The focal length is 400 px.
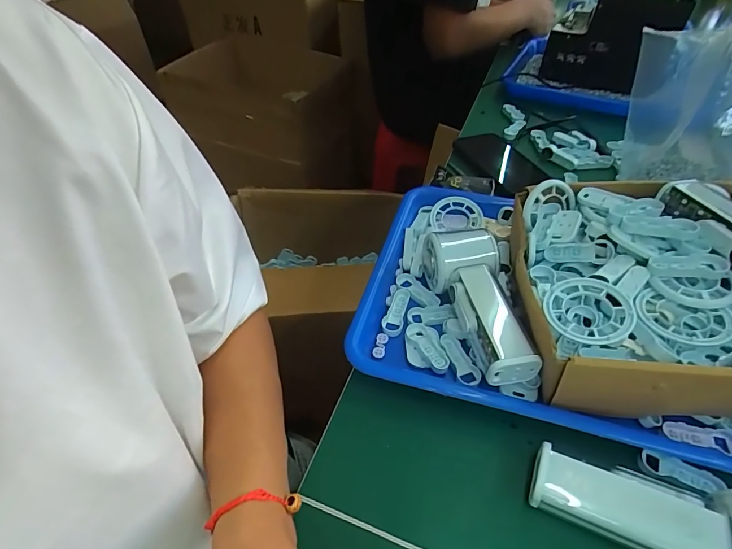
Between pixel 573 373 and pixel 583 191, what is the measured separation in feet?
0.587

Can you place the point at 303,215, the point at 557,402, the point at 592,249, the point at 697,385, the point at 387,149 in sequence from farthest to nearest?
1. the point at 387,149
2. the point at 303,215
3. the point at 592,249
4. the point at 557,402
5. the point at 697,385

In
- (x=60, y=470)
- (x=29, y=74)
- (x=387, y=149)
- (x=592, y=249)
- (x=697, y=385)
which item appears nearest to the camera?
(x=29, y=74)

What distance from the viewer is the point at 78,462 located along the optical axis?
0.566ft

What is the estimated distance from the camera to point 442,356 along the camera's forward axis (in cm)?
33.4

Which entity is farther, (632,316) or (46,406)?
(632,316)

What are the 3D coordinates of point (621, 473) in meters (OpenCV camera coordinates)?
(0.160, 0.125, 0.252)

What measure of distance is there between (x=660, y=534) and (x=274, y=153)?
1126 mm

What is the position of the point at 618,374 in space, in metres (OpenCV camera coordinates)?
(0.159, 0.063, 0.252)

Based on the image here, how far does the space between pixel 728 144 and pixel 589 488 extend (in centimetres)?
40.0

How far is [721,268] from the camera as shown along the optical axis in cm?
28.6

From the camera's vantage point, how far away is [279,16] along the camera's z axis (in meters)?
1.174

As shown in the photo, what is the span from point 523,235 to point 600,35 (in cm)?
44.3

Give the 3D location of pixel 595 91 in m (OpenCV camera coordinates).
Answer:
(0.353, -0.281, 0.618)

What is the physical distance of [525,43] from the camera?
2.550 feet

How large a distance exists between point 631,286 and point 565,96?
426 millimetres

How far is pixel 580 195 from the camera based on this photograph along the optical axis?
1.173 feet

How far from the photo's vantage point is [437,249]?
1.193 ft

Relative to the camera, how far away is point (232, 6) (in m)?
1.215

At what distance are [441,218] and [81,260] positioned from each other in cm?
35.8

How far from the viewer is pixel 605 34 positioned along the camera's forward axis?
58.2cm

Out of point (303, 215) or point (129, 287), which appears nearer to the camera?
point (129, 287)

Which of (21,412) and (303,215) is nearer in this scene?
(21,412)
